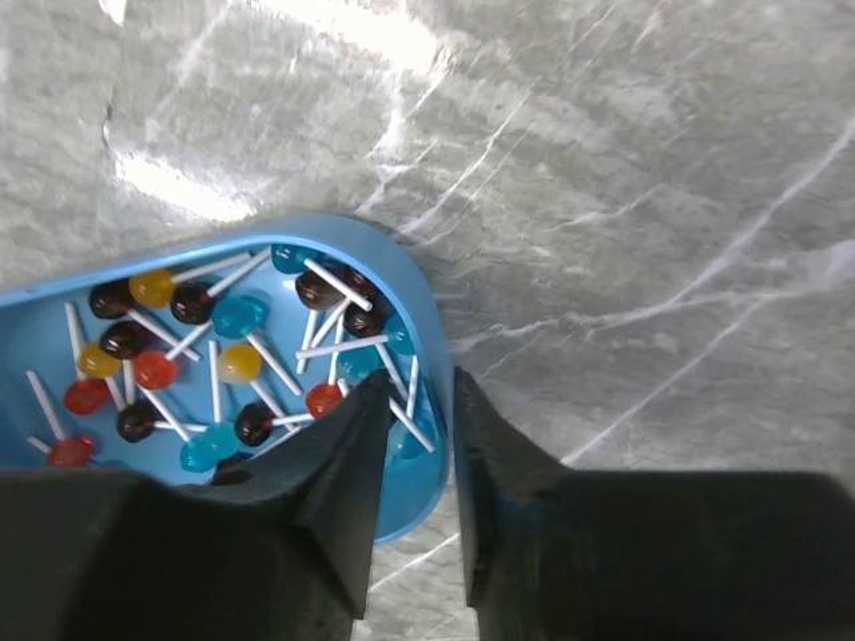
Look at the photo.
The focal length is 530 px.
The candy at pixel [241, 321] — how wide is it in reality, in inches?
0.7

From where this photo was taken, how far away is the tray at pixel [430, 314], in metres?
0.168

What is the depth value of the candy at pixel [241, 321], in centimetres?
17.6

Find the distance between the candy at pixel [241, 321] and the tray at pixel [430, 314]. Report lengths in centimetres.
6.4

